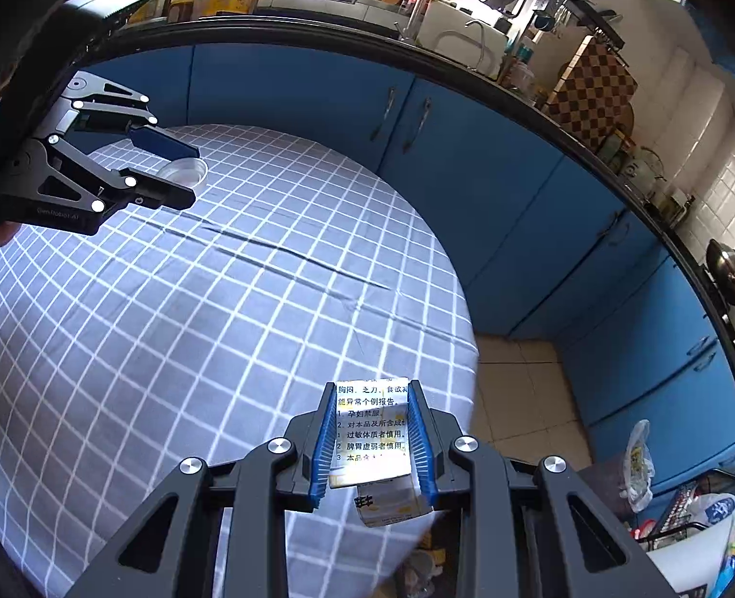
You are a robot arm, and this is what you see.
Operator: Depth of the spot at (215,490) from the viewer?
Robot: 2.3 inches
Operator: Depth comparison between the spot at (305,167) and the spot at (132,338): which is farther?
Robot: The spot at (305,167)
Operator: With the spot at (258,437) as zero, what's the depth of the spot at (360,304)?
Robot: 3.2 inches
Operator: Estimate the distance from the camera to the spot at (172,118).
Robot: 14.5 inches
